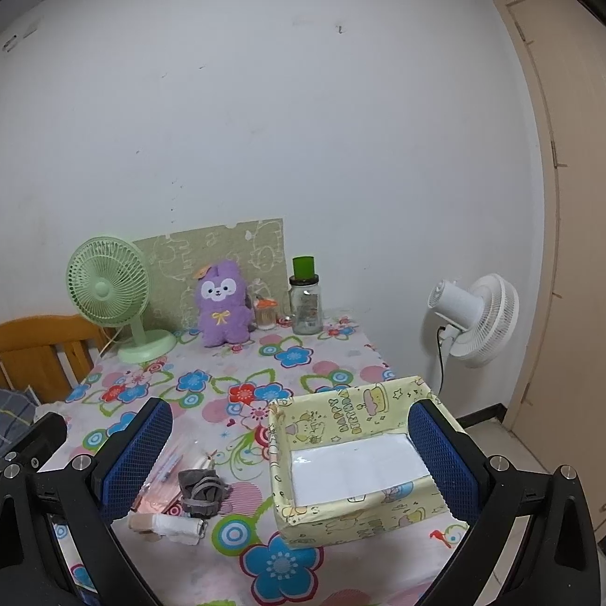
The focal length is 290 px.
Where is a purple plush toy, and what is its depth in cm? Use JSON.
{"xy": [225, 318], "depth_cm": 68.3}
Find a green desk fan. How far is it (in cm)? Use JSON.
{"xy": [108, 280], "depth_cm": 52.4}
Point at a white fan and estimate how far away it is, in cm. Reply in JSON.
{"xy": [481, 314], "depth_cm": 67.5}
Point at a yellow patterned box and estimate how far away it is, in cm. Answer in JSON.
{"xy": [367, 411], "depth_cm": 34.0}
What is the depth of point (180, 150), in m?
0.638
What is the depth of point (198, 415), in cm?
45.6
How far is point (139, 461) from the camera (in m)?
0.079
